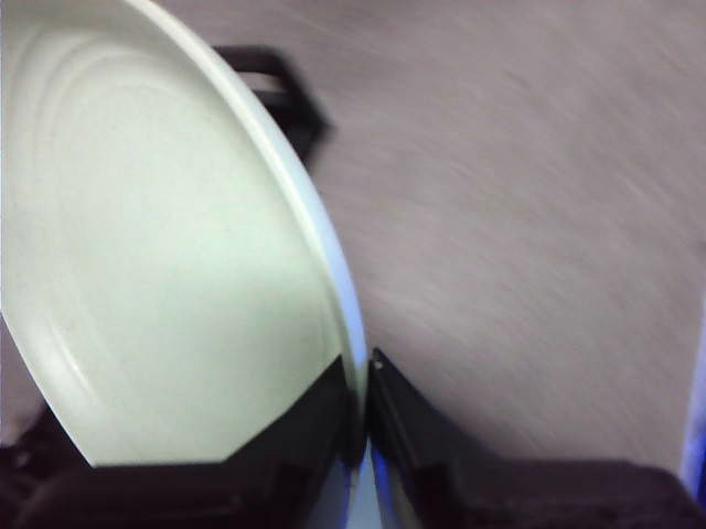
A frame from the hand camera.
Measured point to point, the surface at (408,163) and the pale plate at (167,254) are 22 cm apart.
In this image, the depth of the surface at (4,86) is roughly 17 cm.
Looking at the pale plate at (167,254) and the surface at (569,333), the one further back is the surface at (569,333).
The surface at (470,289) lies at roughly 30 cm from the camera.
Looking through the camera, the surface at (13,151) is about 18 cm away.
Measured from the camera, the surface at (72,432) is 21 cm away.
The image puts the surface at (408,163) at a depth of 35 cm.
